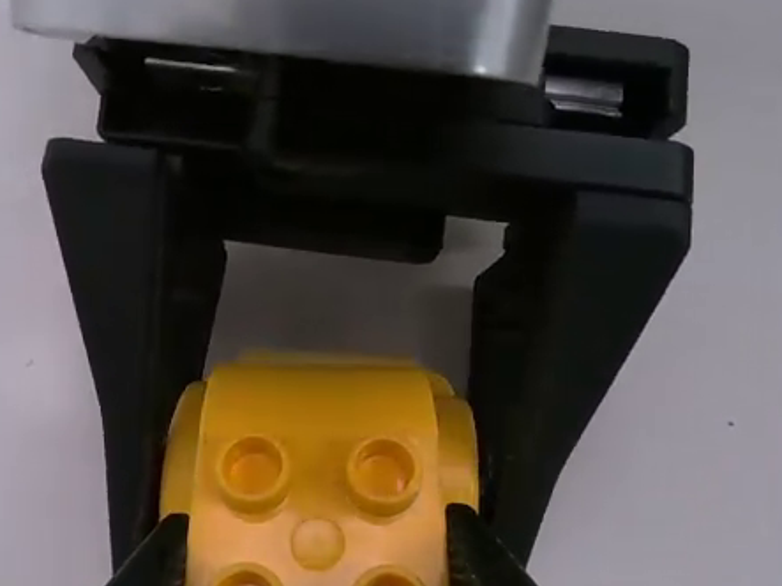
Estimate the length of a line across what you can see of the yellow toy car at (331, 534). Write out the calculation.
True size ~ 3.2 cm
Edges: (187, 534), (447, 534)
Size in pixels = 447 - 187 = 260 px
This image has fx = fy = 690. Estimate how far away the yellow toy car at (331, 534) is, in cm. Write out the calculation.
Distance from the camera = focal length * true size / size in pixels = 690 * 3.2 / 260 = 8.5 cm
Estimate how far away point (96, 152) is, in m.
0.103
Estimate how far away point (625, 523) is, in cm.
14.1
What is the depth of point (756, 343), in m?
0.163
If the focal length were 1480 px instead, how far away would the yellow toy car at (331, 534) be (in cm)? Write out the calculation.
Distance from the camera = focal length * true size / size in pixels = 1480 * 3.2 / 260 = 18.2 cm
